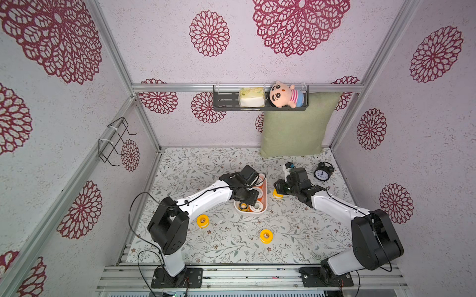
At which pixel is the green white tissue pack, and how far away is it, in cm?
(249, 97), 91.8 cm
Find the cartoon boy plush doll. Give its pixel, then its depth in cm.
(282, 95), 85.9 cm
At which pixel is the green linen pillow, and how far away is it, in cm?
(284, 133), 103.5 cm
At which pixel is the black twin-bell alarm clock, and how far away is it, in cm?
(324, 169), 102.1 cm
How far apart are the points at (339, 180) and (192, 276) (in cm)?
92.0
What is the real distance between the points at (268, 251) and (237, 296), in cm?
21.2
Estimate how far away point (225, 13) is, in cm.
73.3
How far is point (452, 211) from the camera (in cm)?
58.7
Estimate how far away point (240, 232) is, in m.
0.884
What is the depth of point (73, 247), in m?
0.637
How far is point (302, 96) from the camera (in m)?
0.894
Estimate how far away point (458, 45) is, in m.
0.567
